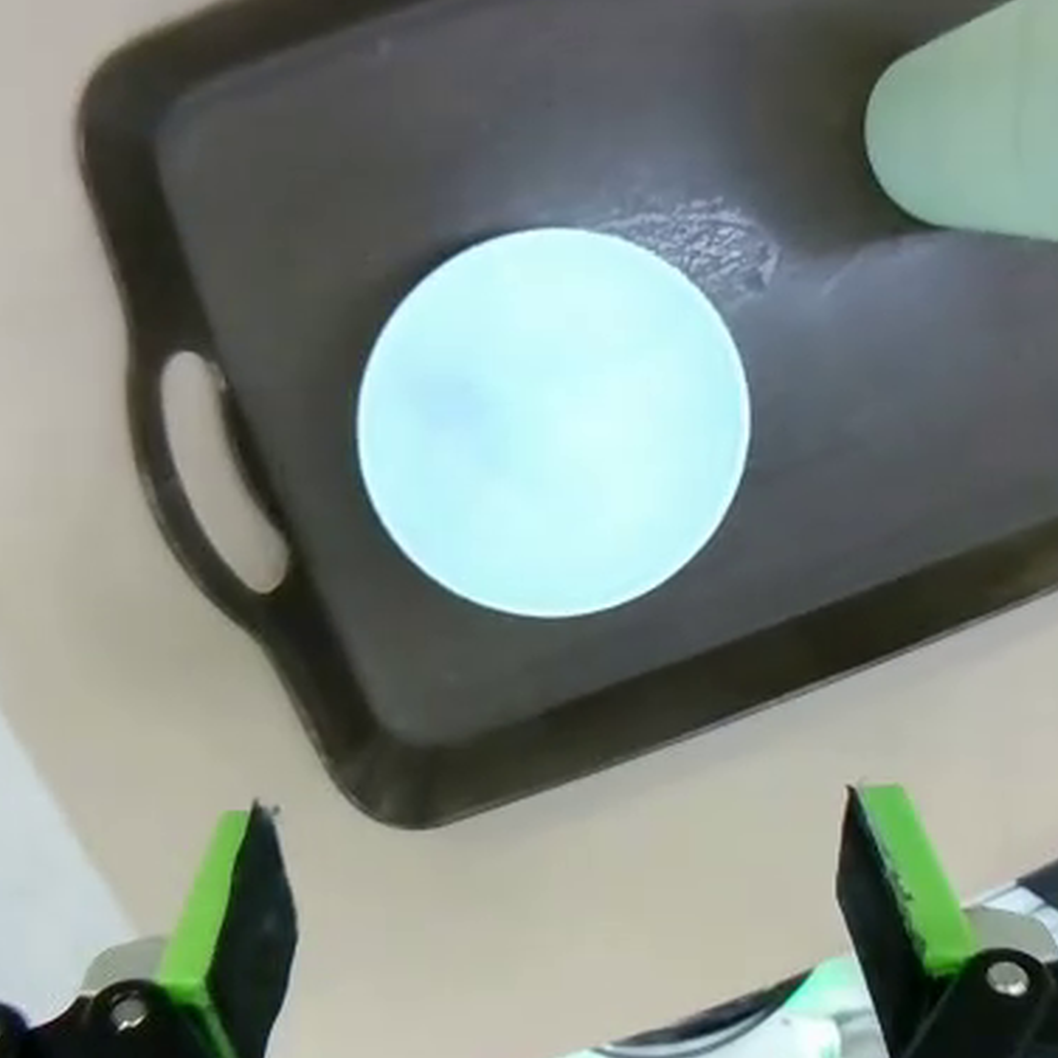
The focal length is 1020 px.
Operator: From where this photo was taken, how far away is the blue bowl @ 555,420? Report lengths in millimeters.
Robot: About 295 millimeters.
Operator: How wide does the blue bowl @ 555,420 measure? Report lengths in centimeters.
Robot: The blue bowl @ 555,420: about 11.5 centimeters.
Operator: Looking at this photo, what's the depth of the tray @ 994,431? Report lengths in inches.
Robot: Roughly 14.9 inches.
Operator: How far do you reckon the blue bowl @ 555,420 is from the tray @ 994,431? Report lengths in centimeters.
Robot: roughly 18.2 centimeters
